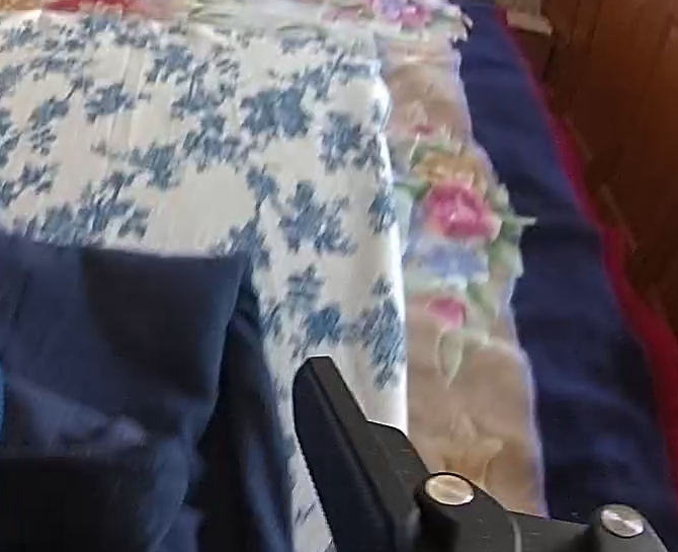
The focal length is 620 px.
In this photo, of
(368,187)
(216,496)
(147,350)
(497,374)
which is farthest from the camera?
(497,374)

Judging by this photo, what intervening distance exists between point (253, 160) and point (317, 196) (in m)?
0.047

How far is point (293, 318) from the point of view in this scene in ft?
0.922

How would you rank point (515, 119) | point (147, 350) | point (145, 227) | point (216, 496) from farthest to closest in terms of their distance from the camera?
point (515, 119)
point (145, 227)
point (147, 350)
point (216, 496)

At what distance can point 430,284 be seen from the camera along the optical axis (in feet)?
2.320

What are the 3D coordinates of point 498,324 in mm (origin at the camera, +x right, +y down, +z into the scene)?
(180, 55, 679)

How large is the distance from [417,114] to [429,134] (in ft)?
0.181

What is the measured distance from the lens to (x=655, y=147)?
55.40 inches

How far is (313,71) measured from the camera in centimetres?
45.1

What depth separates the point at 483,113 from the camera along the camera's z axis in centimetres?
100.7

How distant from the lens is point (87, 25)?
0.453 m

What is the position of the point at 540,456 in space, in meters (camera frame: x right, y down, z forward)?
(0.202, 0.171, 0.564)

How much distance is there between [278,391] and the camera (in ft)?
0.822

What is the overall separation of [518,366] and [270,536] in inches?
19.41

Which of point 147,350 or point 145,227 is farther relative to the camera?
point 145,227

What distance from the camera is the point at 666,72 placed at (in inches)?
52.71

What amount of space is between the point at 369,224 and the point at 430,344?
331 millimetres

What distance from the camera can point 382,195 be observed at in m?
0.356

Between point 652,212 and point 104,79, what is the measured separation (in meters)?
1.393

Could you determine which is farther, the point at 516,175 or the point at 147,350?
the point at 516,175

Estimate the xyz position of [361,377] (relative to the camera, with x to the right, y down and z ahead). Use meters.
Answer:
(0.011, 0.043, 0.266)

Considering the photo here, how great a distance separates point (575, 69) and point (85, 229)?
190.7 cm

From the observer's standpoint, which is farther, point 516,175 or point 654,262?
point 654,262
